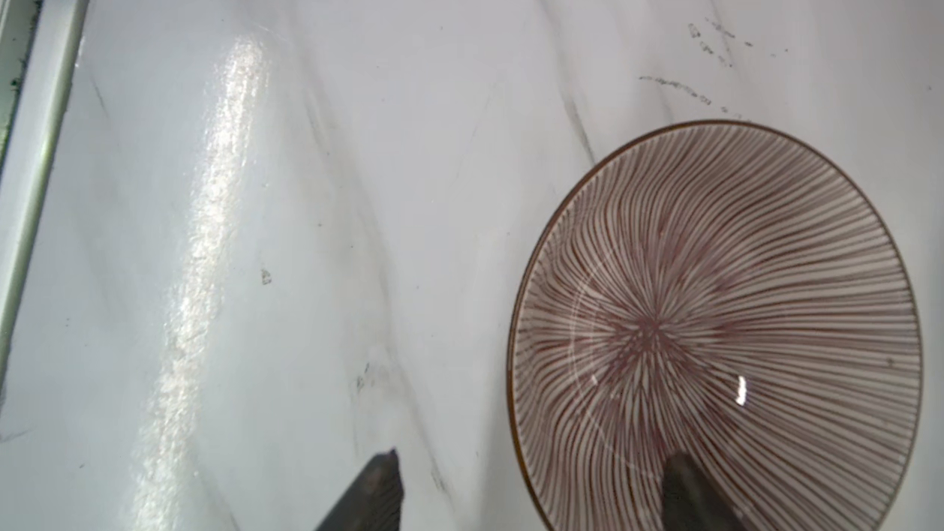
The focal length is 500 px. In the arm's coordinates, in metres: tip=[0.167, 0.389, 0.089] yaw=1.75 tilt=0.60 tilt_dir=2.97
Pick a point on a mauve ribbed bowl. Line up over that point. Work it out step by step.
Mauve ribbed bowl: at (712, 346)
Going straight down, the gripper lands at: (468, 379)
Error right in the picture ≈ 0.083 m
Error up in the picture ≈ 0.009 m
Picture right, in the arm's axes = (cos(yaw), sin(yaw)) = (cos(1.75), sin(1.75)) = (-0.178, 0.984)
Picture up, in the arm's axes = (-sin(yaw), cos(yaw)) = (-0.984, -0.178)
Move = error right × picture right + error up × picture up = 0.083 × (-0.178, 0.984) + 0.009 × (-0.984, -0.178) = (-0.024, 0.080) m
Goal = tip + move = (0.167, 0.389) + (-0.024, 0.080) = (0.143, 0.469) m
Distance to move = √((-0.024)² + 0.080²) = 0.084 m
Lined up before the move (within 0.02 m)? 0.084 ≥ 0.02, so no
